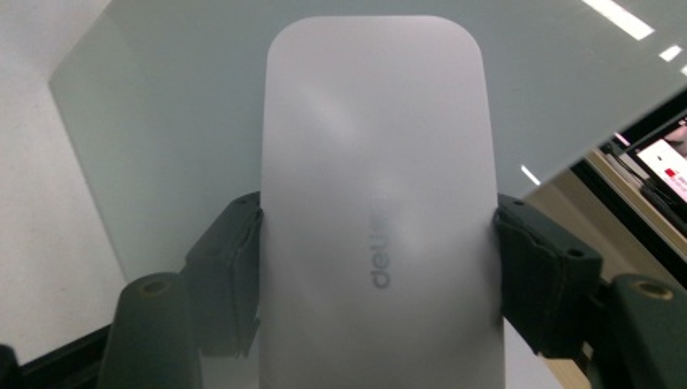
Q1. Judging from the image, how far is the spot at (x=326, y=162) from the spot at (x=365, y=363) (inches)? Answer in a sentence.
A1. The spot at (x=326, y=162) and the spot at (x=365, y=363) are 1.9 inches apart.

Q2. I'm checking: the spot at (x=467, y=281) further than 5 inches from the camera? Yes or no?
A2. no

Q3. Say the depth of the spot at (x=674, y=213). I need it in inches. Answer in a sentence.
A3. The range from the camera to the spot at (x=674, y=213) is 52.2 inches.

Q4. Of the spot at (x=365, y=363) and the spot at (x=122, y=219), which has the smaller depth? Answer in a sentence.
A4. Between the spot at (x=122, y=219) and the spot at (x=365, y=363), the nearer to the camera turns out to be the spot at (x=365, y=363).

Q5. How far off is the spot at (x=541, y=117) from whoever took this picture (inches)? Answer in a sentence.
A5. Looking through the camera, the spot at (x=541, y=117) is about 4.7 inches away.

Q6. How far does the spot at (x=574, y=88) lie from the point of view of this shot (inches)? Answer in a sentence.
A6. The z-distance from the camera to the spot at (x=574, y=88) is 4.6 inches.

